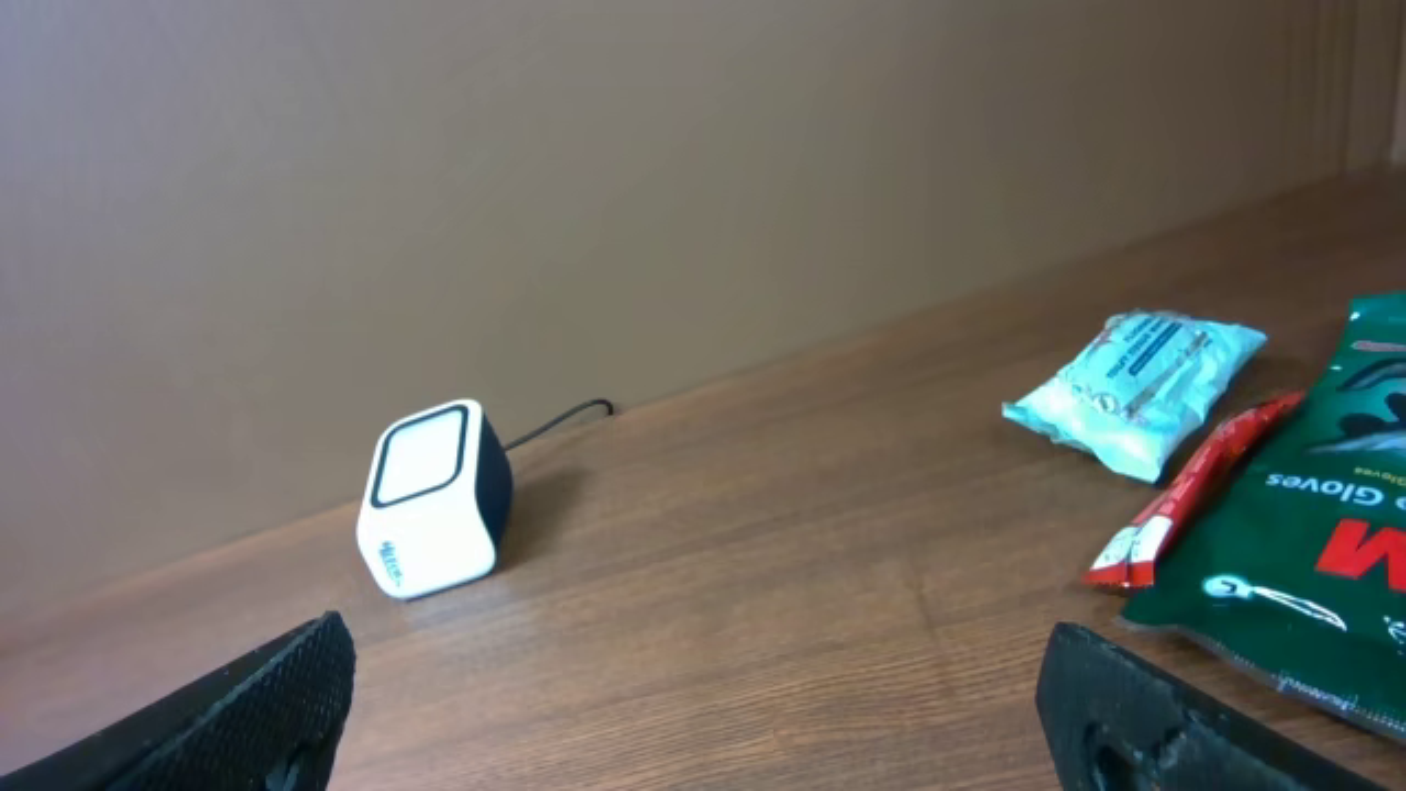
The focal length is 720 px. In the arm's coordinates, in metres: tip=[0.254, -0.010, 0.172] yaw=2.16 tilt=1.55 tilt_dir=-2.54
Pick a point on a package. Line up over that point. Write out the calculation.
Package: pixel (1130, 396)
Going straight down, the gripper lands: below the picture
Offset right in the picture ≈ 0.183 m
Offset up in the picture ≈ 0.264 m
Picture right, in the arm's axes = (cos(yaw), sin(yaw)) = (cos(2.16), sin(2.16)) = (-0.556, 0.831)
Picture up, in the arm's axes = (-sin(yaw), cos(yaw)) = (-0.831, -0.556)
Move = offset right × picture right + offset up × picture up = 0.183 × (-0.556, 0.831) + 0.264 × (-0.831, -0.556) = (-0.321, 0.005) m
New position = tip + move = (0.254, -0.010) + (-0.321, 0.005) = (-0.067, -0.005) m
Length of the move = √((-0.321)² + 0.005²) = 0.321 m
Lined up already (within 0.02 m)? 0.321 ≥ 0.02, so no
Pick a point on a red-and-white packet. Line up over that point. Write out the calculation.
Red-and-white packet: pixel (1121, 570)
Going straight down, the gripper lands: below the picture
Offset right in the picture ≈ 0.126 m
Offset up in the picture ≈ 0.163 m
Picture right, in the arm's axes = (cos(yaw), sin(yaw)) = (cos(2.16), sin(2.16)) = (-0.556, 0.831)
Picture up, in the arm's axes = (-sin(yaw), cos(yaw)) = (-0.831, -0.556)
Move = offset right × picture right + offset up × picture up = 0.126 × (-0.556, 0.831) + 0.163 × (-0.831, -0.556) = (-0.206, 0.014) m
New position = tip + move = (0.254, -0.010) + (-0.206, 0.014) = (0.048, 0.004) m
Length of the move = √((-0.206)² + 0.014²) = 0.206 m
Lined up already (within 0.02 m)? 0.206 ≥ 0.02, so no
